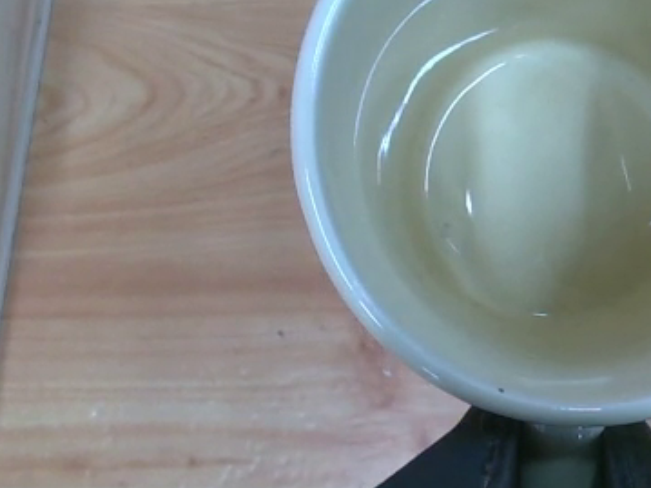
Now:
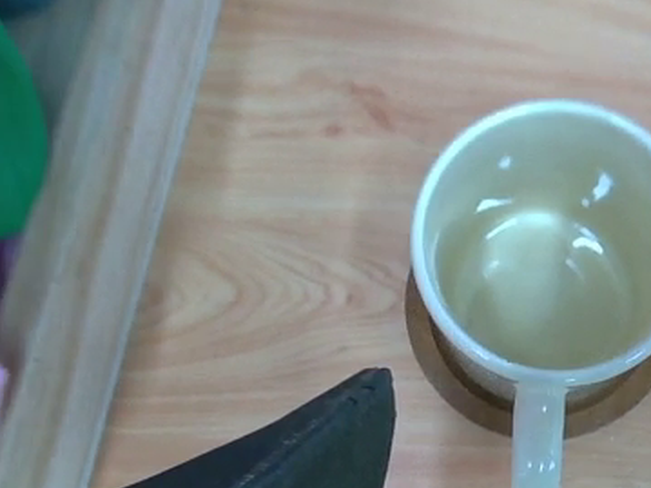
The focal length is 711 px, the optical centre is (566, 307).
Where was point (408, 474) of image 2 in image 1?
hidden
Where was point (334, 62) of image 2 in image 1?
out of view
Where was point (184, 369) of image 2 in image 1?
[96, 182]
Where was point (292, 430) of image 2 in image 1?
on the gripper
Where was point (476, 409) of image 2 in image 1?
hidden
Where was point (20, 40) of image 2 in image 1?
out of view
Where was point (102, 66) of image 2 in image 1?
out of view
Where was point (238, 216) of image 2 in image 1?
[143, 2]
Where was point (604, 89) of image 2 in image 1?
out of view
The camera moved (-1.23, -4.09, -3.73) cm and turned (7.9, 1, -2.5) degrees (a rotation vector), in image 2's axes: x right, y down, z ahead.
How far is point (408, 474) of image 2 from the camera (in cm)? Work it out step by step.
In image 1: hidden, so can't triangulate
Estimated depth ≈ 27.6 cm
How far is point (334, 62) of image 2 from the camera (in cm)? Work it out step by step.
In image 1: out of view, so can't triangulate
Estimated depth ≈ 30.8 cm
